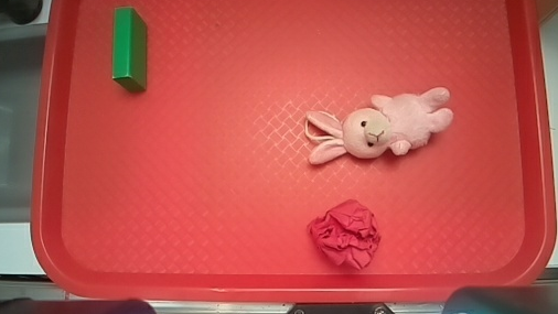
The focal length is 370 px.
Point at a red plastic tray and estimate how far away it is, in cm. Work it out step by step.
Location: (285, 284)
Opposite edges: (39, 118), (547, 118)
Size in pixels = 547 − 39 = 508 px
True size ≈ 41.1 cm
Distance = focal length × true size / size in pixels = 370 × 41.1 / 508 = 29.9 cm
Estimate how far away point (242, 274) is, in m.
0.283
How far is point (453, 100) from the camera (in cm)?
29.1
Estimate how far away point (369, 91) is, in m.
0.294
